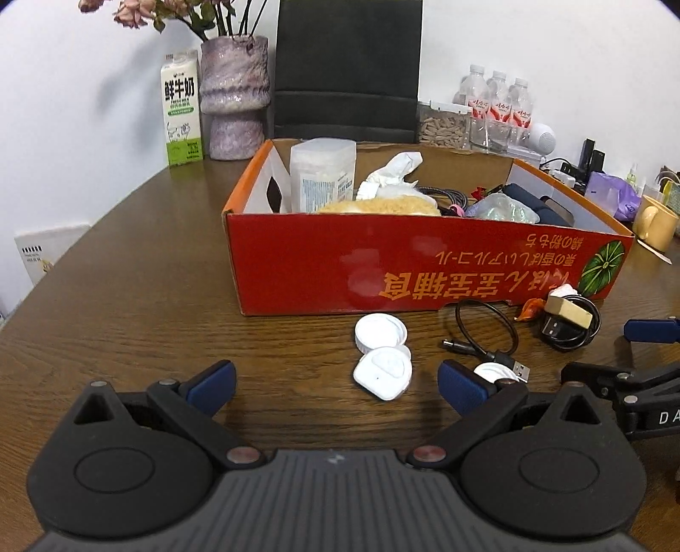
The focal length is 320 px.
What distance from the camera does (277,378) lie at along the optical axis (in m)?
0.16

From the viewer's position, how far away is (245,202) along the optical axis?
0.601 ft

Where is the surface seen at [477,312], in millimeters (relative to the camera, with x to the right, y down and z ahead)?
(98, 20, 208)

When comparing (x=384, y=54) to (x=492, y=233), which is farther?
(x=384, y=54)

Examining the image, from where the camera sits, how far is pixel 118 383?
0.15m

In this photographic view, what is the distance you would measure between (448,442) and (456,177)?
0.38m

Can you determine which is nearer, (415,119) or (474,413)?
(474,413)

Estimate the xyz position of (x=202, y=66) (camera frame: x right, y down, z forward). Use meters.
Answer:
(-0.243, -0.391, 0.433)

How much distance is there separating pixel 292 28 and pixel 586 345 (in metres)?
0.60

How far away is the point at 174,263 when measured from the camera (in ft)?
0.82

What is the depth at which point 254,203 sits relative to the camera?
7.86 inches

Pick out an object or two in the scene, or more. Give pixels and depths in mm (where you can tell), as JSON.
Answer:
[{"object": "purple vase", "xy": [234, 98], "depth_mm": 458}, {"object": "coiled black cable", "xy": [570, 325]}, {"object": "yellow mug", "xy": [655, 221]}, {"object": "black paper bag", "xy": [347, 68], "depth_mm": 457}, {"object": "white case", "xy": [383, 374], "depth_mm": 154}, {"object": "red cardboard box", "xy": [425, 268], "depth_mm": 183}]

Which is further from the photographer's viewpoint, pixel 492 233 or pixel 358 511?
pixel 492 233

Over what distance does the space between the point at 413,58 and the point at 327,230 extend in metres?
0.48

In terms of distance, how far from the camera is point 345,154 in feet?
0.84

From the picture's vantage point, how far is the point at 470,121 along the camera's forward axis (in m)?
0.53

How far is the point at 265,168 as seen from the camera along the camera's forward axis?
26.7 centimetres

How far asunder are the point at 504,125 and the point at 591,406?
27.19 inches
